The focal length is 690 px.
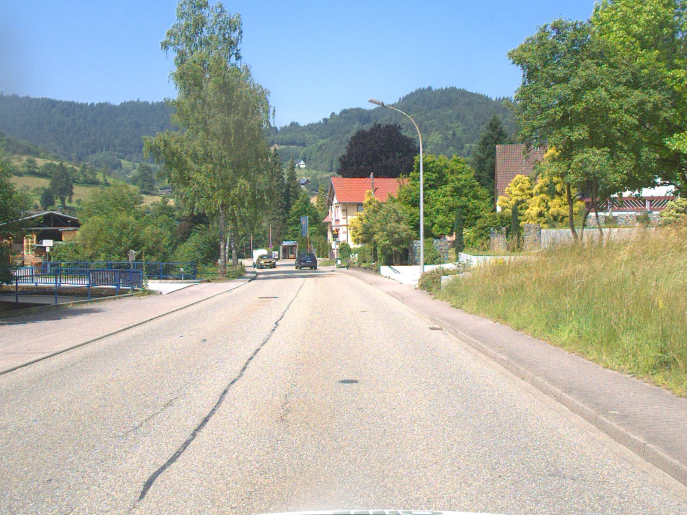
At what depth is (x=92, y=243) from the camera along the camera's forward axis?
170 ft

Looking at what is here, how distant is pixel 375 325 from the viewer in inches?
599

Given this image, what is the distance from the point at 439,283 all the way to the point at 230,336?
12.6 meters

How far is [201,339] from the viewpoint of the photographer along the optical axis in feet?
43.2

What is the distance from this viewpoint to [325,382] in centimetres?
851

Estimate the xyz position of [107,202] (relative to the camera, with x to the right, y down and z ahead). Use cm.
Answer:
(-1861, -412, 5483)

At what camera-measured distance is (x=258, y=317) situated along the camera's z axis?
17.3m

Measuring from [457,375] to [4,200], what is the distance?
16639 millimetres

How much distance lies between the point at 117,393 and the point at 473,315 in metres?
9.80

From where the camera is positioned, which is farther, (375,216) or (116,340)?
(375,216)

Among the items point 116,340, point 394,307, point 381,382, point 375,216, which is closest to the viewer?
point 381,382

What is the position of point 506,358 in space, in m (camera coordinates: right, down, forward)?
(2.33, 1.38, 9.89)

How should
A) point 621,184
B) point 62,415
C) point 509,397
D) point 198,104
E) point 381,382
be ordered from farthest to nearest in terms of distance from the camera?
point 198,104 > point 621,184 > point 381,382 > point 509,397 > point 62,415

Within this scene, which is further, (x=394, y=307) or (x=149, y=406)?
(x=394, y=307)

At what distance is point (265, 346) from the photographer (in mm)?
11747

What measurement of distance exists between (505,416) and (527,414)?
21 centimetres

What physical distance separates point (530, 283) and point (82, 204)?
164 ft

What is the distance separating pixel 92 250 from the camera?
51902 mm

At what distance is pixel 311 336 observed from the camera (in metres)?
13.2

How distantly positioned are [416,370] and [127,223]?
4639 centimetres

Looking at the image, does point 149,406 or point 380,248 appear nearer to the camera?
point 149,406

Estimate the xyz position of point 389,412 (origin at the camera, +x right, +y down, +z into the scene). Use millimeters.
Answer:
(462, 1483, 6952)

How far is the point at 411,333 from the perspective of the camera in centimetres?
1379
